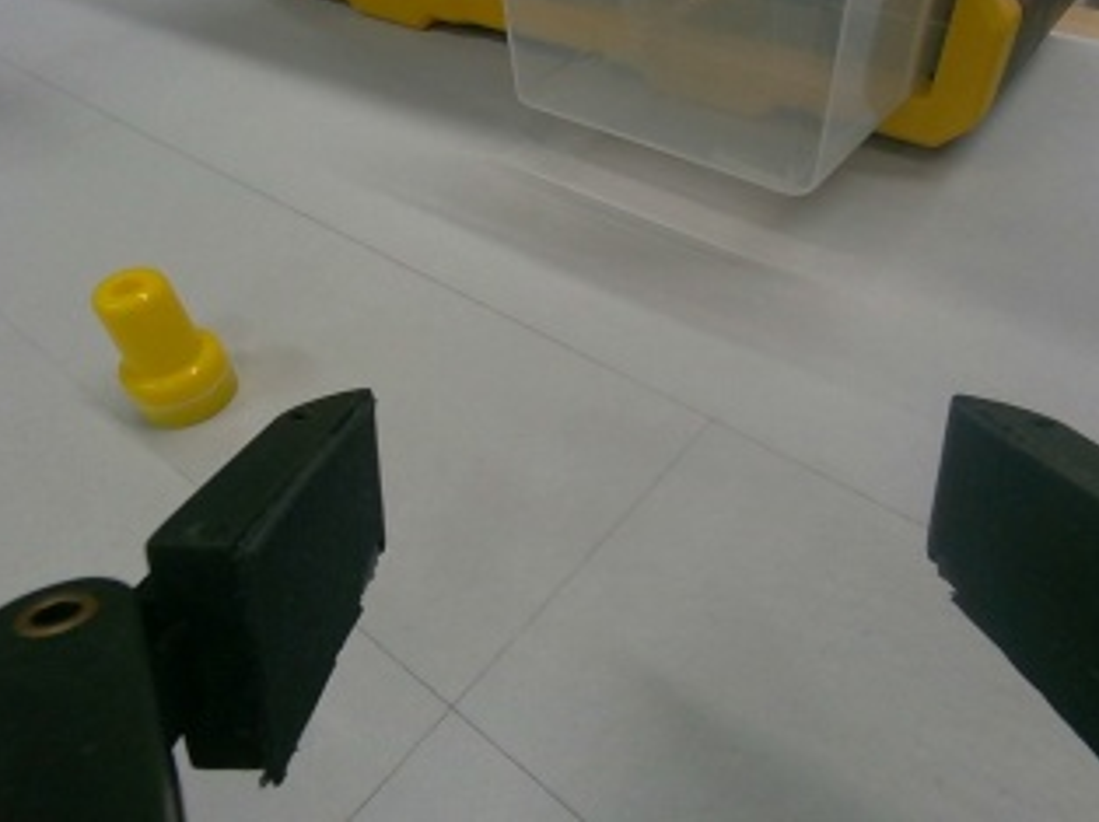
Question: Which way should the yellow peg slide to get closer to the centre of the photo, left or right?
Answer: Right.

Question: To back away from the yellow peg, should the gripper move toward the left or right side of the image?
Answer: Right.

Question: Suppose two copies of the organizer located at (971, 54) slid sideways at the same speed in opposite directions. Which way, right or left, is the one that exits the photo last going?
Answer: Left.

